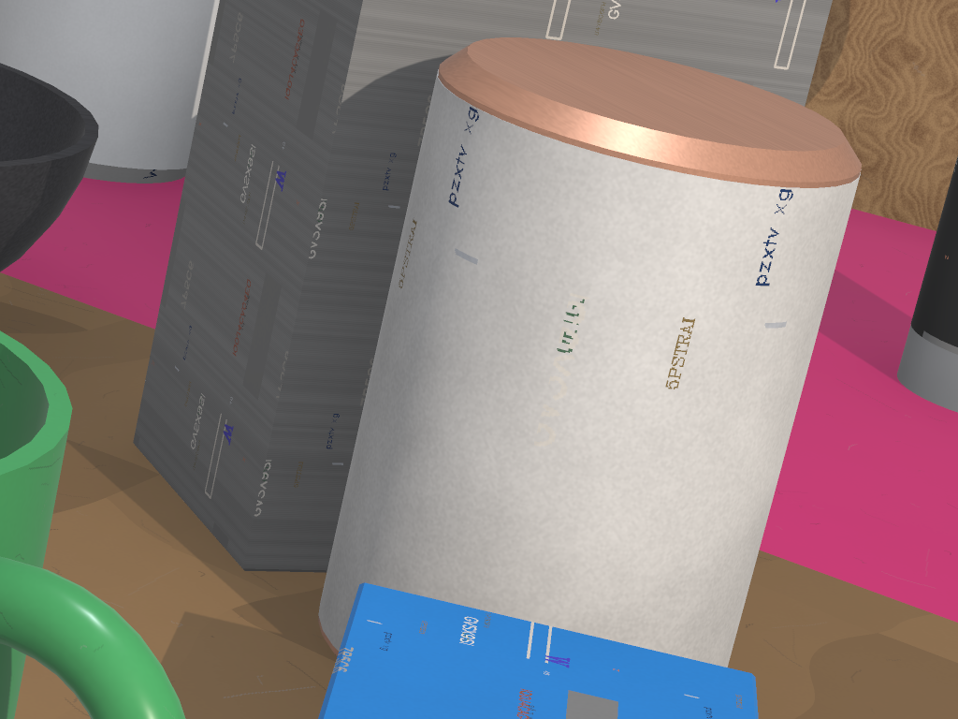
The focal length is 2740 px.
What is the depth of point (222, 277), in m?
0.531
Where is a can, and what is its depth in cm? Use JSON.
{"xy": [592, 344], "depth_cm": 44.1}
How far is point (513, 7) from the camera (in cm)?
49.7
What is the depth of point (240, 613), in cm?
49.7
